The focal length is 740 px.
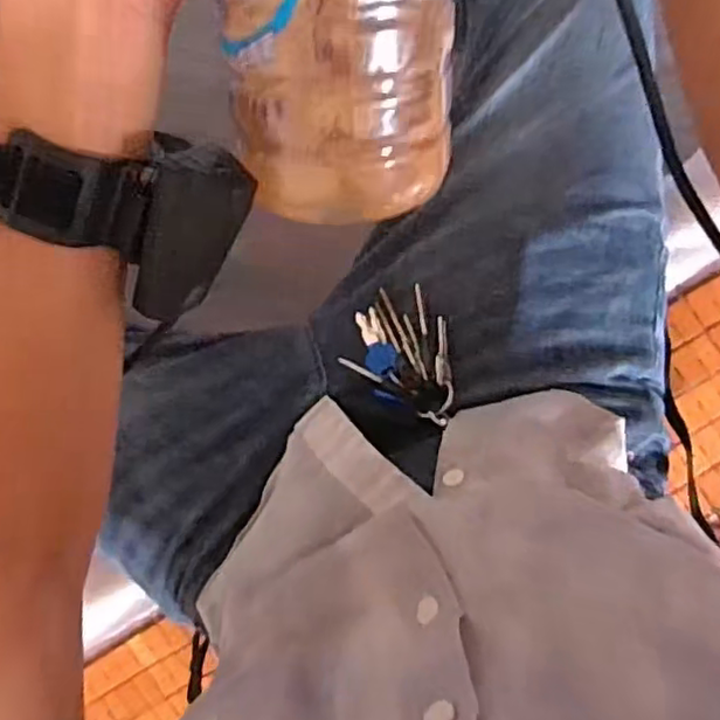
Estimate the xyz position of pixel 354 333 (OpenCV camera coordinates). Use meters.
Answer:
(-0.004, -0.019, 0.535)

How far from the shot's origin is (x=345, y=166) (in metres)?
0.279

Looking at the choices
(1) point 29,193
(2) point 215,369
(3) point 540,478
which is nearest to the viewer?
(1) point 29,193

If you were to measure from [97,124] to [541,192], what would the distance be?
0.344 metres

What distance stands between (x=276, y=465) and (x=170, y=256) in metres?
0.248

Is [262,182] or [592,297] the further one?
[592,297]

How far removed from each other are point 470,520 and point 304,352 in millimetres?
239

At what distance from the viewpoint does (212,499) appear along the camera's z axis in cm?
52.3

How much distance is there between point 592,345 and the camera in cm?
50.8

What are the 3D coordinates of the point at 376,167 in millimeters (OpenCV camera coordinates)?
(6, -73, 280)

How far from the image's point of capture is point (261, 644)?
38.1 cm

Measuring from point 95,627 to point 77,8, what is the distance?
56.5 centimetres

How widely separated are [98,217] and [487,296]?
0.309 m

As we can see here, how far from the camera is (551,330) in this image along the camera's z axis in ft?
1.659

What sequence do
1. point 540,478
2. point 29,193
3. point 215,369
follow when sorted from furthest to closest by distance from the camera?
point 215,369, point 540,478, point 29,193

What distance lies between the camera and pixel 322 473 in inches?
18.46

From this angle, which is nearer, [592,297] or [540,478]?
[540,478]

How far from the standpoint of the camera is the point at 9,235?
0.270 m

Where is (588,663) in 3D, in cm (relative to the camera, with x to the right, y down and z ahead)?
(8.6, 11.4, 27.9)

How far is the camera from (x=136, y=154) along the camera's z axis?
0.283 meters

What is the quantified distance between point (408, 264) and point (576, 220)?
12.2 cm

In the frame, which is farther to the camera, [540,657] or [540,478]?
[540,478]

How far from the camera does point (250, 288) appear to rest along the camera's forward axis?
94.6cm
